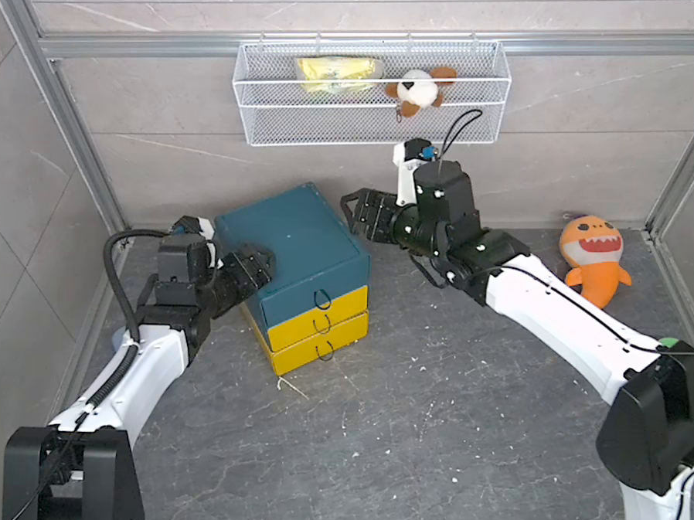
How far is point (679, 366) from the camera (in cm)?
51.5
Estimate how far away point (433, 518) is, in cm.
84.9
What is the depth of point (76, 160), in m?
1.091
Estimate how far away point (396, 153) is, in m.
0.780
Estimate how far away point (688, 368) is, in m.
0.525
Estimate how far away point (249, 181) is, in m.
1.176
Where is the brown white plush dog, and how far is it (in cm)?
(416, 90), 87.3 cm
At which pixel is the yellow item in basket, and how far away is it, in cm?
(318, 75), 85.5 cm
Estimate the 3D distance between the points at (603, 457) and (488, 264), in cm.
22.9
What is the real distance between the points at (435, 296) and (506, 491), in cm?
38.8
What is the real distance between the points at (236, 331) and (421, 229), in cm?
49.5
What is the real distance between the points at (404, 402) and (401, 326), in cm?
16.0
